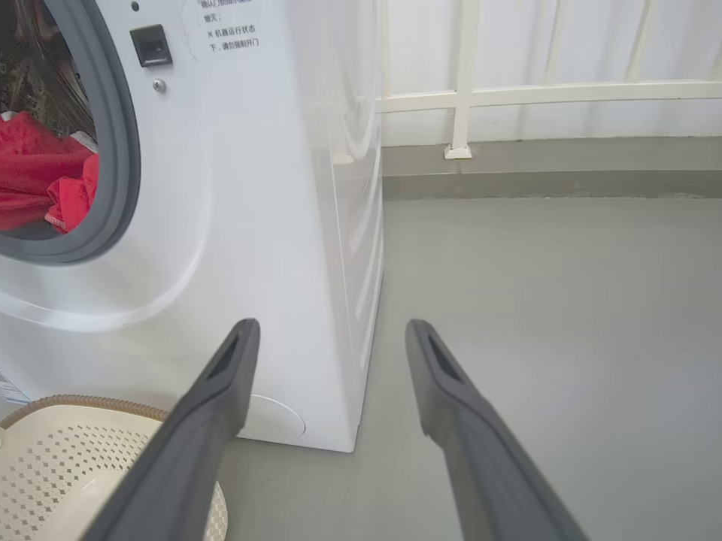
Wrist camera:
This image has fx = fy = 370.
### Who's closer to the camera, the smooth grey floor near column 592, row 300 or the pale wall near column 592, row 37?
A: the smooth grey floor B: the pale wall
A: the smooth grey floor

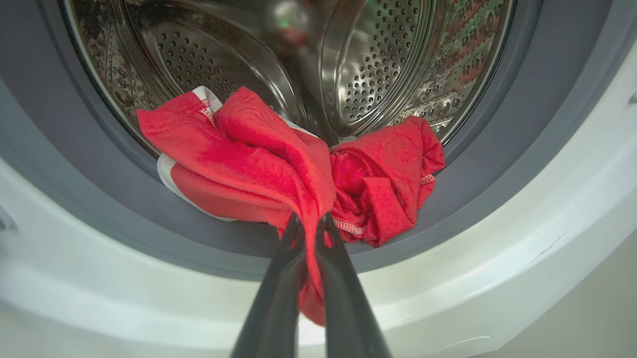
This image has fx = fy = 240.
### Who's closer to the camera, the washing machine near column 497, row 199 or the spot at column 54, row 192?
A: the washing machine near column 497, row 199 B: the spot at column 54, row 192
B: the spot at column 54, row 192

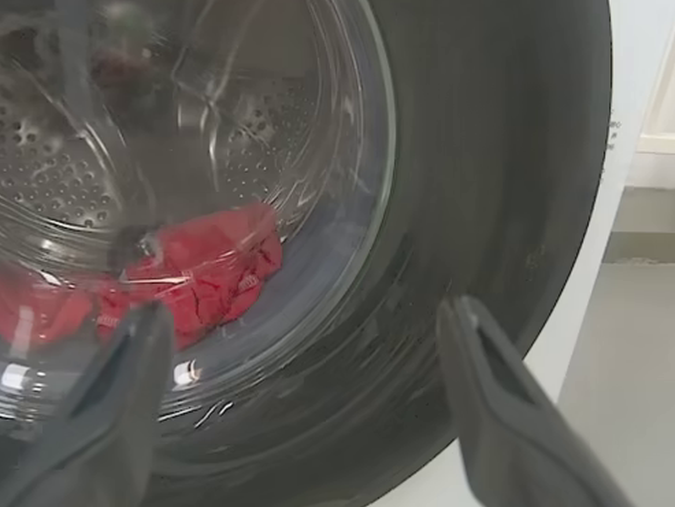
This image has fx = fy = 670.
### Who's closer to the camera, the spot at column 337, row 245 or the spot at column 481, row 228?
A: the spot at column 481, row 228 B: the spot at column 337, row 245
A: the spot at column 481, row 228

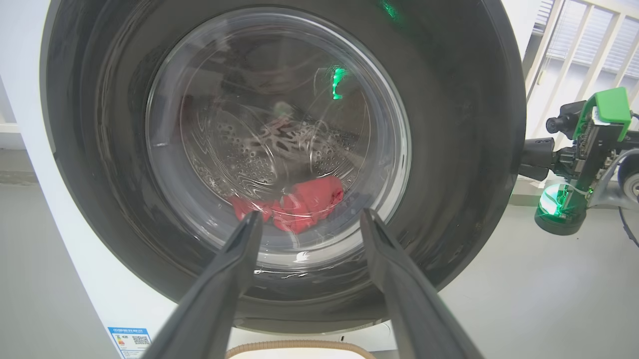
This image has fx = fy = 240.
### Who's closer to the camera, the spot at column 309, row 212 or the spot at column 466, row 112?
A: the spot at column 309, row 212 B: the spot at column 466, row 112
B: the spot at column 466, row 112

